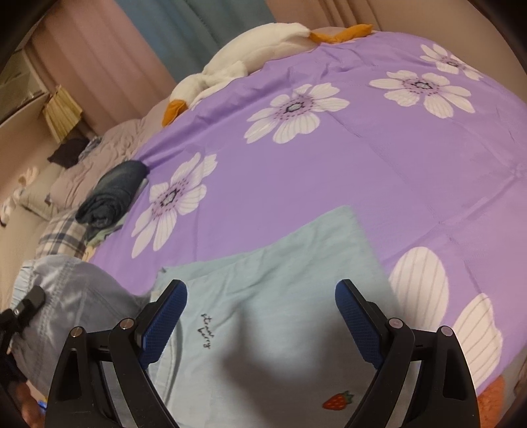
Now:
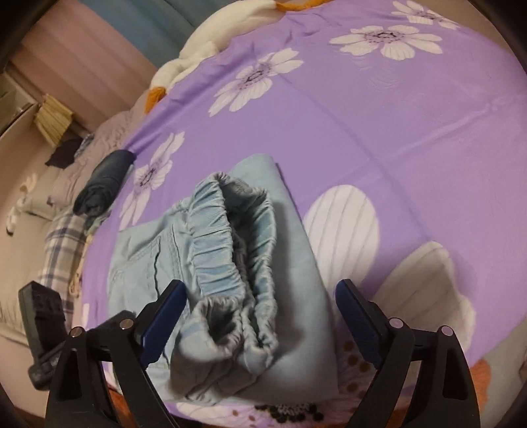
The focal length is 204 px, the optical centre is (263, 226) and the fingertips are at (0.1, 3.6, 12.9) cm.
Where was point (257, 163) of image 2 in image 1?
[348, 217]
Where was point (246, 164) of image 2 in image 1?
[337, 215]
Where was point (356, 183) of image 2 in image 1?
[429, 246]
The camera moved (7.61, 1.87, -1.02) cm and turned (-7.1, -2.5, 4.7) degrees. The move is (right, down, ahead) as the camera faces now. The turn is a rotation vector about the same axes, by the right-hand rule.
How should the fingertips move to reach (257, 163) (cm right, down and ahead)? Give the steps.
Match in image 1: (348, 217)
Lens distortion: small
Without the rotation = (348, 217) rotated by (7.1, 2.5, -4.7) degrees = (358, 183)
Parallax in x = 358 - 257 = 101 px
Pixels from centre = 358 - 263 = 95 px
Depth = (focal length * move right - pixels from centre * move ahead) / parallax = (204 * 7.61 - 95 * (-1.02)) / 101 = (1552.44 - (-96.9)) / 101 = 1649.34 / 101 = 16.3 cm
Right of the camera: about -0.5 cm
Down from the camera: about -5.2 cm
From the fingertips = (right, down, depth) - fingertips = (-0.5, -5.2, 16.3) - (0.1, 3.6, 12.9) = (-0.6, -8.8, 3.4) cm
Is that point where the fingertips would close? no
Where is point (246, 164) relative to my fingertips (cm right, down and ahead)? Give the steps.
Match in image 1: (337, 215)
Lens distortion: small
Without the rotation = (337, 215) rotated by (7.1, 2.5, -4.7) degrees = (346, 182)
Parallax in x = 346 - 246 = 100 px
Pixels from centre = 346 - 263 = 83 px
Depth = (focal length * move right - pixels from centre * move ahead) / parallax = (204 * 7.61 - 83 * (-1.02)) / 100 = (1552.44 - (-84.66)) / 100 = 1637.1 / 100 = 16.4 cm
Right of the camera: about -1.4 cm
Down from the camera: about -5.2 cm
From the fingertips = (right, down, depth) - fingertips = (-1.4, -5.2, 16.4) - (0.1, 3.6, 12.9) = (-1.5, -8.8, 3.5) cm
Is that point where the fingertips would close? no
